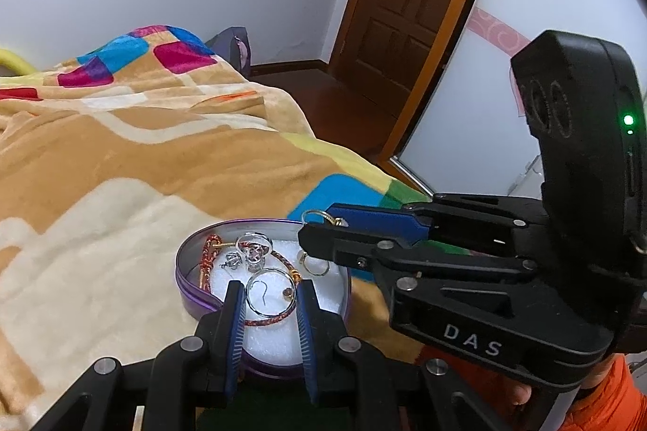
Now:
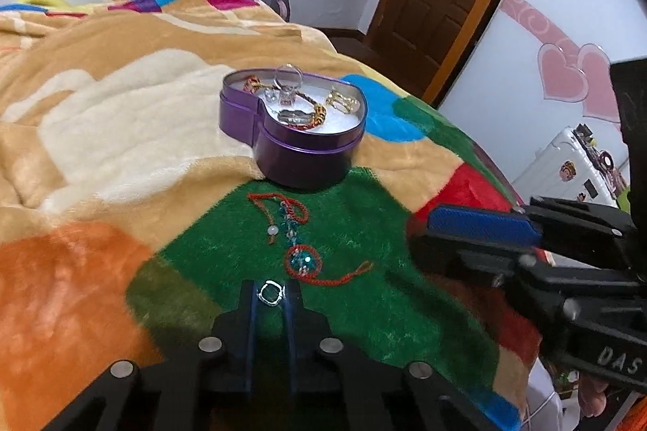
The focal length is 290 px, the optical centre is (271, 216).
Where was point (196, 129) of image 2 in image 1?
[159, 313]
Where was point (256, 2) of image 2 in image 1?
[214, 59]
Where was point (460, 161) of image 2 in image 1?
hidden
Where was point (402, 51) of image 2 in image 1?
[367, 78]
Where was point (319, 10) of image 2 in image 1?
[280, 44]
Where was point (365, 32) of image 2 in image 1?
[327, 61]
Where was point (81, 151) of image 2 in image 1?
[45, 346]
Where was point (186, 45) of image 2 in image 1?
[133, 169]
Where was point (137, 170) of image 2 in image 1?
hidden
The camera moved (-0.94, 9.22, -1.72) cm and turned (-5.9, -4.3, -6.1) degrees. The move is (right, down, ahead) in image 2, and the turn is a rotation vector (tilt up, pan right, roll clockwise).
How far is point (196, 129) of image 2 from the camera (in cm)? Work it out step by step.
Match in image 1: (159, 313)
Lens distortion: too large to triangulate
Estimated depth ≈ 18.3 cm
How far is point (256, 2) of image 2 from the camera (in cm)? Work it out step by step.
Match in image 1: (214, 59)
Lens distortion: too large to triangulate
Estimated depth ≈ 52.5 cm
